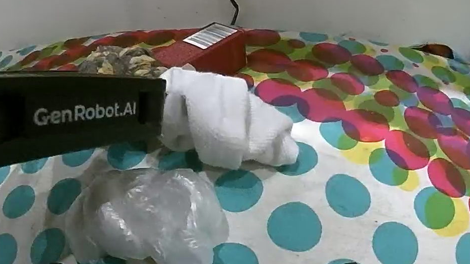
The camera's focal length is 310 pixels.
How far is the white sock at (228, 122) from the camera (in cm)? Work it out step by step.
Real size ≈ 4.2 cm
Edge pixels: (220, 168), (236, 77)
Apparent size = √((236 − 220)² + (168 − 77)²) = 92 px
Distance = focal length × real size ÷ apparent size = 310 × 4.2 ÷ 92 = 14.2 cm
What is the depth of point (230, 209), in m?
0.143
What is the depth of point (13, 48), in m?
0.320
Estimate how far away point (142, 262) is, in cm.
13.3
